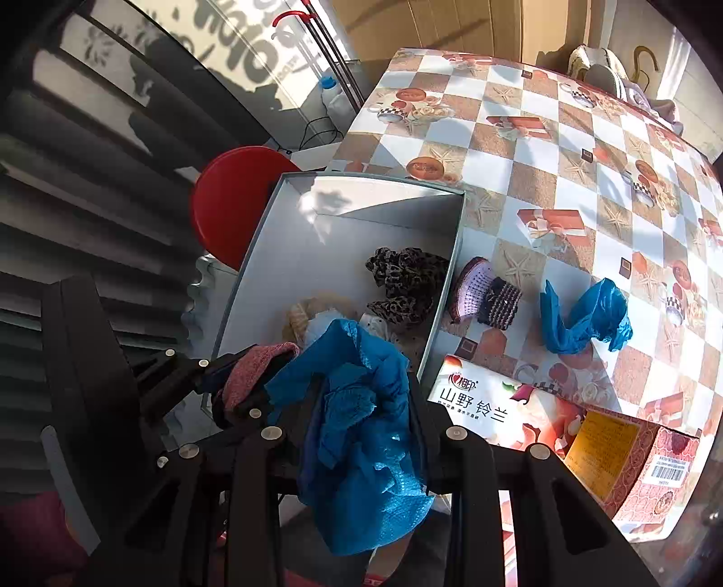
In this picture, how far from the camera is the blue knit cloth at pixel (x=362, y=434) in inches?
3.6 inches
Tell which is farther away: the printed tissue box at pixel (x=565, y=429) or the checkered tablecloth at pixel (x=565, y=135).
the checkered tablecloth
how far away is the point at (x=349, y=530) from the camera in this shot
Measure in inches.
3.0 inches
Tell me the distance between the printed tissue box at pixel (x=565, y=429) and the point at (x=387, y=141). Measure in inches.
16.8 inches
Can you tell how far the point at (x=180, y=367) is from the camera in inches?
5.9 inches
The point at (x=147, y=312): less than 66 inches from camera?
yes
What's the distance to the point at (x=405, y=351) from the camera position in inches?
10.4 inches
